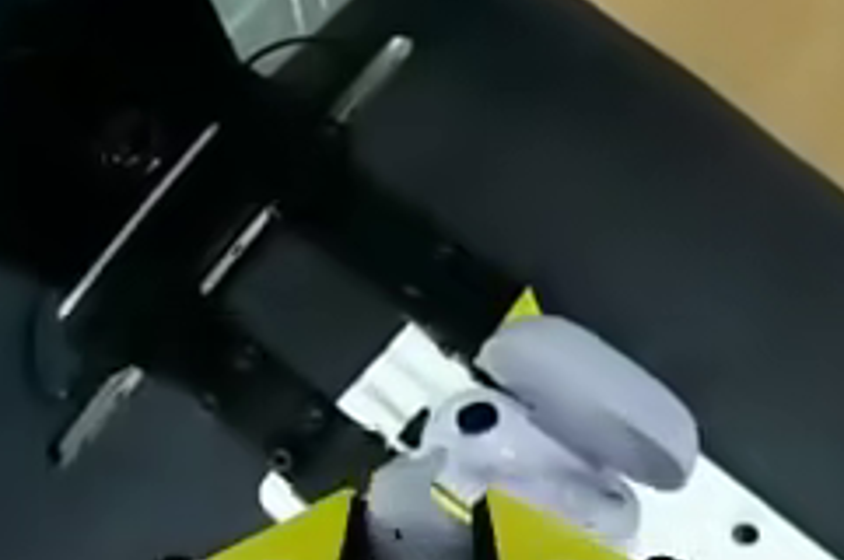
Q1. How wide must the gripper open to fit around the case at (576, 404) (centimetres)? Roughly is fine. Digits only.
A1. 2

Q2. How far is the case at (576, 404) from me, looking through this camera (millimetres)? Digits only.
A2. 136

